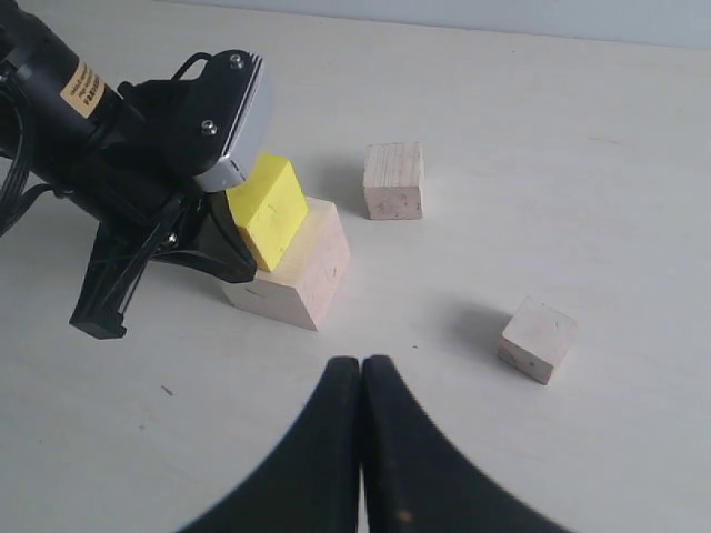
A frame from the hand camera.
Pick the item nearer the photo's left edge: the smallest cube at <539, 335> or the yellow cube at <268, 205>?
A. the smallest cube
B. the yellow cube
B
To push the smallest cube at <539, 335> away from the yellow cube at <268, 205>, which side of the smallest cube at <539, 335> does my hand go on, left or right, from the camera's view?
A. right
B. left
B
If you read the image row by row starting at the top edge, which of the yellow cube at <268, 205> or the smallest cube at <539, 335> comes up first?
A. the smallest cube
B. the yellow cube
B
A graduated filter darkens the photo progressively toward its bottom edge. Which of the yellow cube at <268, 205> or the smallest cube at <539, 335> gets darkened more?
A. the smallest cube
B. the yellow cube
A
